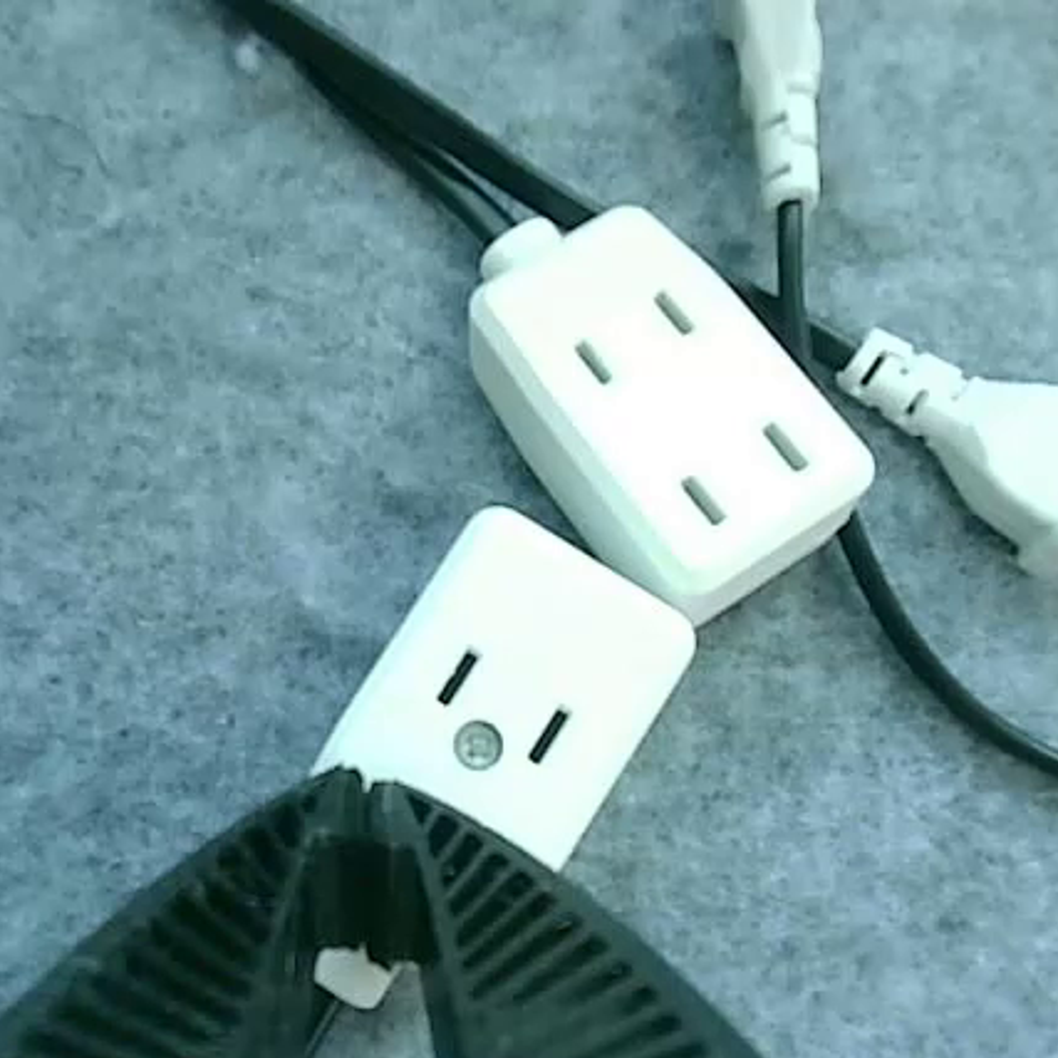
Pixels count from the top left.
1. Which side of the twin-socket block at (670, 400), right or left, should a spoon go if it must sit between the twin-socket block at (670, 400) and the single-socket block at (509, 682) in the picture? Format: JSON
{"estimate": "left"}
2. To push the loose two-prong plug off the farther of the photo's left and right edges, which side of it do I poke, right or left? Format: JSON
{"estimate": "right"}
3. Cutting away the image from the top down, is the loose two-prong plug gone before the single-socket block at (509, 682)? Format: JSON
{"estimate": "yes"}
4. Sweeping the gripper from the image's right edge toward its left edge, which object does it meet first, the single-socket block at (509, 682) or the loose two-prong plug? Format: JSON
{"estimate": "the loose two-prong plug"}
